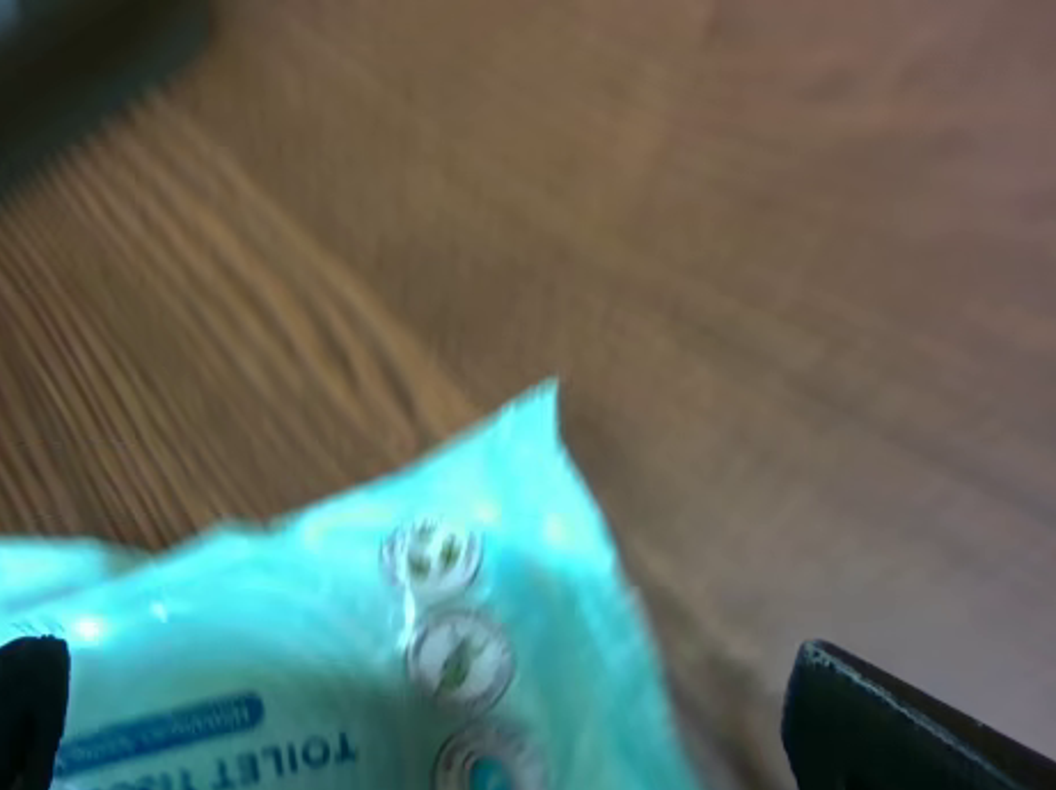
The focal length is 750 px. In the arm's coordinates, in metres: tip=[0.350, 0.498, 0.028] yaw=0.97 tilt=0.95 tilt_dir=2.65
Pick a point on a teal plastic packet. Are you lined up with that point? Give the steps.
Teal plastic packet: at (374, 660)
Spot straight below the gripper: (428, 689)
Gap right in the image ~ -0.008 m
Gap up in the image ~ 0.004 m
Image right, in the arm's axes = (cos(yaw), sin(yaw)) = (cos(0.97), sin(0.97)) = (0.565, 0.825)
Image up, in the arm's axes = (-sin(yaw), cos(yaw)) = (-0.825, 0.565)
Move = gap right * image right + gap up * image up = -0.008 * (0.565, 0.825) + 0.004 * (-0.825, 0.565) = (-0.008, -0.004) m
Goal = tip + move = (0.350, 0.498) + (-0.008, -0.004) = (0.342, 0.494) m
Length of the move = sqrt((-0.008)**2 + (-0.004)**2) = 0.009 m
Lined up (within 0.02 m)? 0.009 < 0.02, so yes
